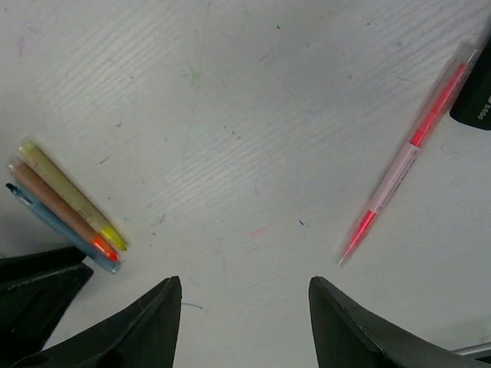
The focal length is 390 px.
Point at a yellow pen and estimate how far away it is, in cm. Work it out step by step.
Position in the image: (31, 152)
Endpoints: (21, 142), (126, 247)
Size in the image = sqrt((126 - 21)^2 + (247 - 142)^2) = 148 px
Real size ≈ 10.6 cm
Depth = focal length * real size / size in the image = 390 * 10.6 / 148 = 27.9 cm
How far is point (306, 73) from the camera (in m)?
0.209
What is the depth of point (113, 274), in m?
0.333
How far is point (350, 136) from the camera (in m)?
0.224
